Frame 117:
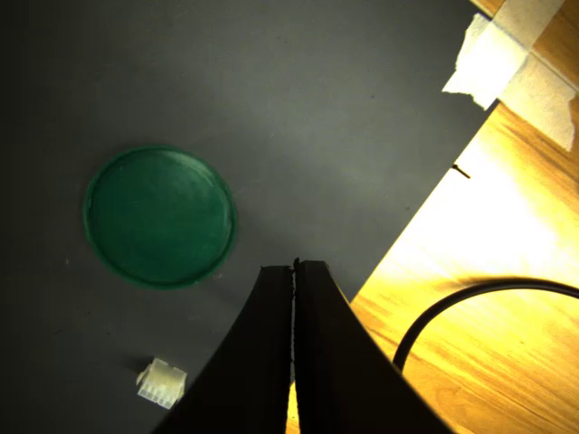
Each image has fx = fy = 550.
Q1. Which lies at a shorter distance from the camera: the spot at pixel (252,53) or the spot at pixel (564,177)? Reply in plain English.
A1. The spot at pixel (252,53) is nearer.

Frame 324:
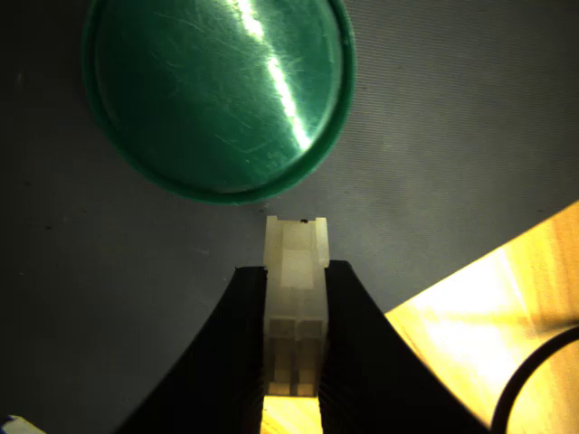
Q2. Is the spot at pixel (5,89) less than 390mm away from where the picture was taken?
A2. Yep.

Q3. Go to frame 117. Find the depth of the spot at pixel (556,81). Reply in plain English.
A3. 319mm.

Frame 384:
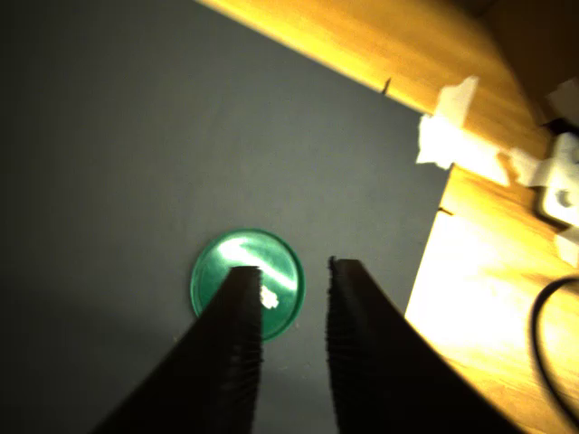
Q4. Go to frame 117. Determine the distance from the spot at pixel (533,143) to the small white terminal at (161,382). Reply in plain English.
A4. Roughly 261mm in a straight line.

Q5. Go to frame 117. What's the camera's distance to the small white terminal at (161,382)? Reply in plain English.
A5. The depth is 329mm.

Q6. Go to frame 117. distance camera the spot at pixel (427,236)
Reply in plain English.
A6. Looks like 329mm.

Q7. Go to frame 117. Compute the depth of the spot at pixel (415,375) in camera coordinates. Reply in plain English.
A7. Roughly 361mm.

